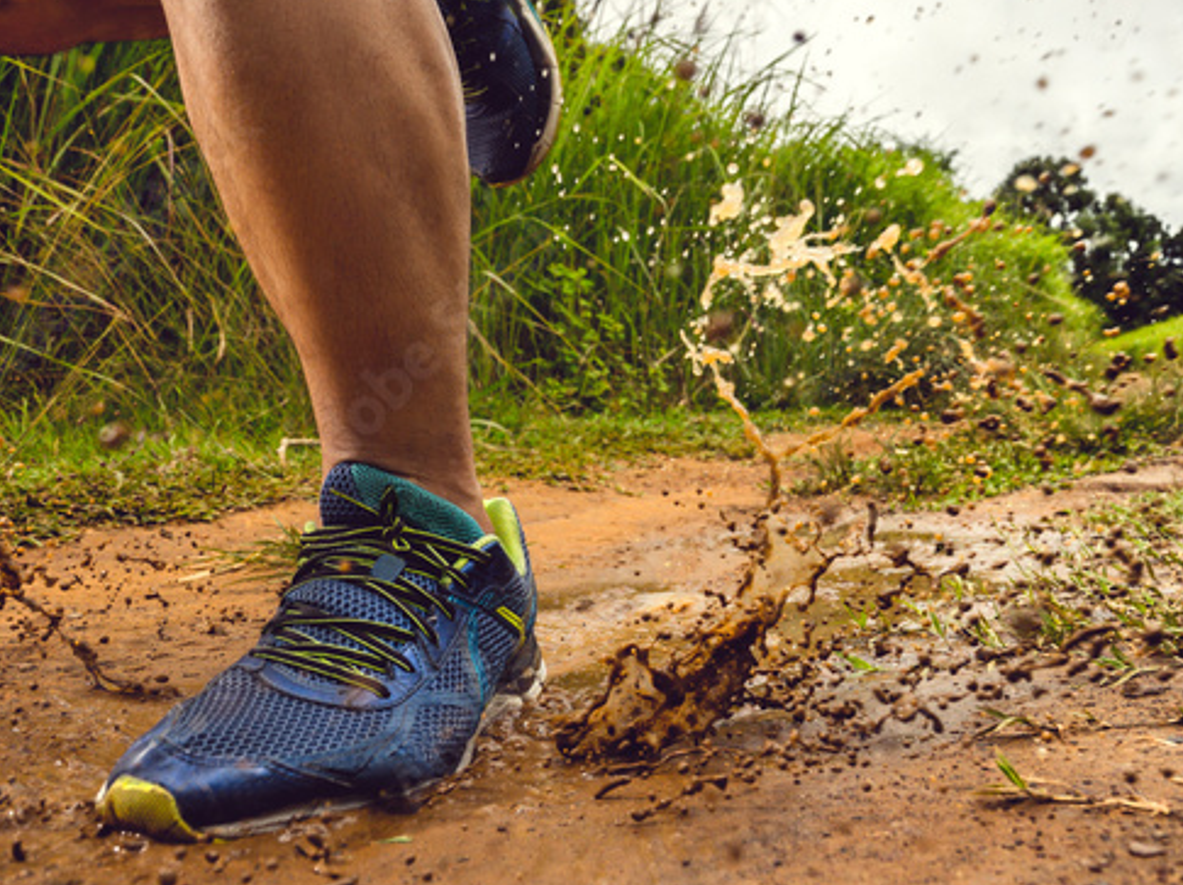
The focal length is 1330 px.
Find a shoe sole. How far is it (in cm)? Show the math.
Location: (174, 827)
Opposite edges: (101, 817), (540, 696)
Size in the image = √((540 - 101)² + (817 - 696)²) = 455 px
True size ≈ 20.7 cm
Distance = focal length × true size / size in the image = 1330 × 20.7 / 455 = 60.5 cm
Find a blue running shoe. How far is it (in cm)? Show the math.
Location: (350, 671)
Opposite edges: (145, 832), (520, 535)
Size in the image = √((520 - 145)² + (832 - 535)²) = 478 px
True size ≈ 24.5 cm
Distance = focal length × true size / size in the image = 1330 × 24.5 / 478 = 68.2 cm
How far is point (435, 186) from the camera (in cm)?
68.9
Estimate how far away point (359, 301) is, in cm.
67.7
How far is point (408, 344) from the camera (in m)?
0.693
